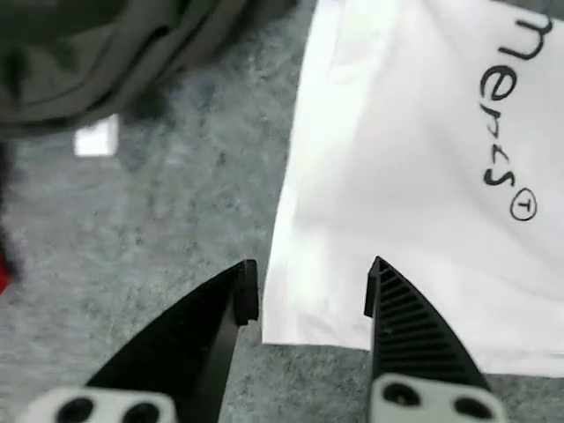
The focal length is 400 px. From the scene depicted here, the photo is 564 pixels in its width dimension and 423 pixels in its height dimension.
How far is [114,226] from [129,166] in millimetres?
28

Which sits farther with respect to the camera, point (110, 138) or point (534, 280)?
point (534, 280)

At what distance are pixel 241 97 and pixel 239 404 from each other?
0.513 ft

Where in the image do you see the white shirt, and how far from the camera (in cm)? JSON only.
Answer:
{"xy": [405, 159], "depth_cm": 15.2}

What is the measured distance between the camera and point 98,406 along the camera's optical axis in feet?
0.233

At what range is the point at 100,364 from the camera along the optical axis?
0.198 m

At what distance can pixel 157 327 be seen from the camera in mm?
96

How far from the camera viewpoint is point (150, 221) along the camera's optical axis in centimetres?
16.4

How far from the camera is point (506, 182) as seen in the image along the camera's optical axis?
0.155 metres

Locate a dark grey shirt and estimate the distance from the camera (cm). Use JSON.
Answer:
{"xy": [98, 48], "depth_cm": 10.7}

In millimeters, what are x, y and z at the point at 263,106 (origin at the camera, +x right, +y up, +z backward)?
(-3, 36, -144)

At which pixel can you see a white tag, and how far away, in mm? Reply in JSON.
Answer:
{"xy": [95, 137], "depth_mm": 127}

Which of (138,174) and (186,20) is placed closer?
(186,20)

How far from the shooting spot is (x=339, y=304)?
0.593 feet

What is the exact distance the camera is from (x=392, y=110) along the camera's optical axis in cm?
14.5

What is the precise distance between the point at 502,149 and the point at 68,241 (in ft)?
0.576

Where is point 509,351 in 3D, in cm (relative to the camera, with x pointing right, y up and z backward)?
(11.1, -6.7, -18.8)

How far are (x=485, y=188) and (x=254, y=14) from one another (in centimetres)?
10.7

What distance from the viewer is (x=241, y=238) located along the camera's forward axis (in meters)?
0.167
